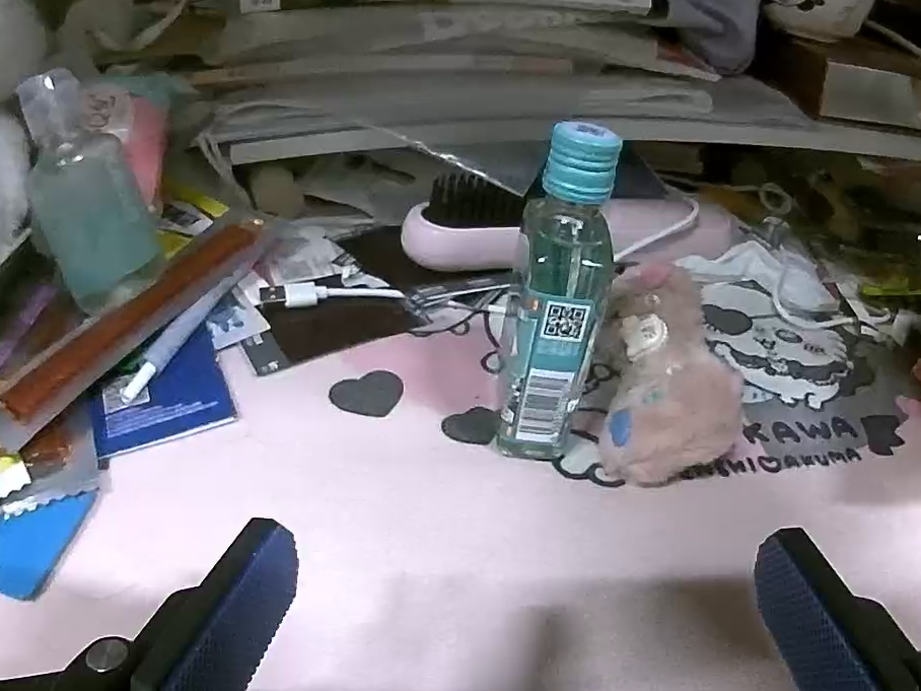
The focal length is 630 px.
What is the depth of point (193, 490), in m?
0.19
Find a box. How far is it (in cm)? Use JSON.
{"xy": [871, 82], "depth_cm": 35.2}
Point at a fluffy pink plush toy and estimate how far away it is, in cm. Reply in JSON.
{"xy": [674, 412], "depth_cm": 20.5}
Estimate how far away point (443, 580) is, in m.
0.18
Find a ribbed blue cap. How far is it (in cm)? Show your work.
Pixel: (578, 174)
Edge pixels: (549, 156), (616, 169)
Apparent size = √((616 - 549)² + (169 - 156)²) = 68 px
Physical size ≈ 2.0 cm
Distance = focal length · physical size / apparent size = 630 · 2.0 / 68 = 18.5 cm
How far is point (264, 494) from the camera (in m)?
0.19
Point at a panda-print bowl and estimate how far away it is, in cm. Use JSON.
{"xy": [815, 0], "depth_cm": 34.9}
